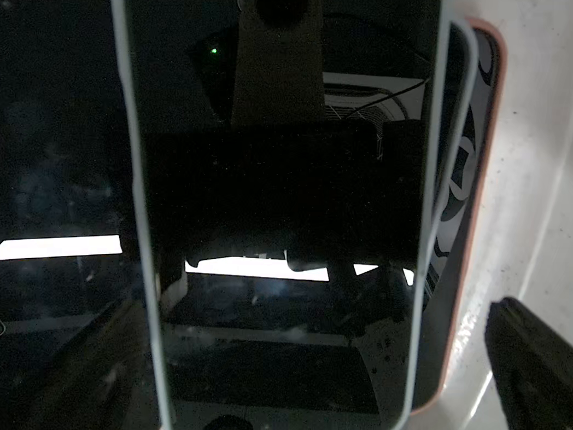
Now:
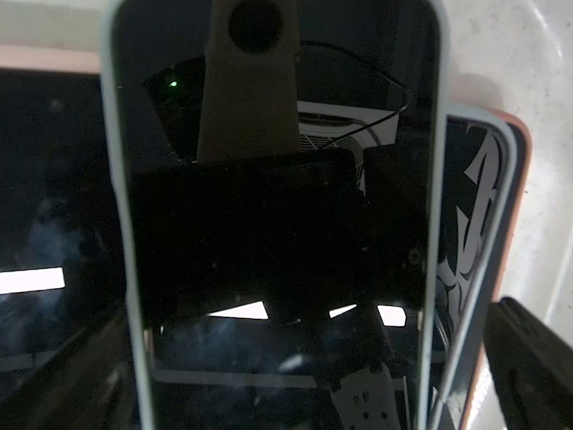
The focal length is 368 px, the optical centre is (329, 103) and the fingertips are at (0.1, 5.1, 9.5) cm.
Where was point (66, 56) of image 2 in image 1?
out of view
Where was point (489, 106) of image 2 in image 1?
[469, 17]
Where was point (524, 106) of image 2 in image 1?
[509, 18]
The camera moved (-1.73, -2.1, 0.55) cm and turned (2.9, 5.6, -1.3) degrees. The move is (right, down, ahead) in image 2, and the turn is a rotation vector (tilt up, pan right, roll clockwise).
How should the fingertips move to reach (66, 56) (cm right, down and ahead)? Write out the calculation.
Same point in image 1: out of view, so can't triangulate
Estimated depth ≈ 8.4 cm
Right of the camera = (x - centre x) × depth / focal length = (66 - 329) × 8.4 / 368 = -6.0 cm
Down from the camera = (y - centre y) × depth / focal length = (56 - 103) × 8.4 / 368 = -1.1 cm
Offset = (right, down, depth) - fingertips = (-6.0, -1.1, 8.4) - (0.1, 5.1, 9.5) = (-6.1, -6.2, -1.1) cm
Between the fingers? no
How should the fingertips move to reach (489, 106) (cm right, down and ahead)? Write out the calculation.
Same point in image 1: (469, 17)
Lens distortion: small
With the camera's turn undone = (469, 17) rotated by (-2.9, -5.6, 1.3) degrees = (430, 41)
Disparity in y = 41 - 106 = -65 px
Pixels from centre = 41 - 103 = -62 px
Depth = (focal length × move down - pixels from centre × move ahead) / disparity = (368 × (-2.1) - (-62) × 0.55) / (-65) = (-772.8 - (-34.1)) / (-65) = -738.7 / (-65) = 11.4 cm
Right of the camera = (x - centre x) × depth / focal length = (489 - 329) × 11.4 / 368 = 5.0 cm
Down from the camera = (y - centre y) × depth / focal length = (106 - 103) × 11.4 / 368 = 0.1 cm
Offset = (right, down, depth) - fingertips = (5.0, 0.1, 11.4) - (0.1, 5.1, 9.5) = (4.9, -5.0, 1.9) cm
Between the fingers? no
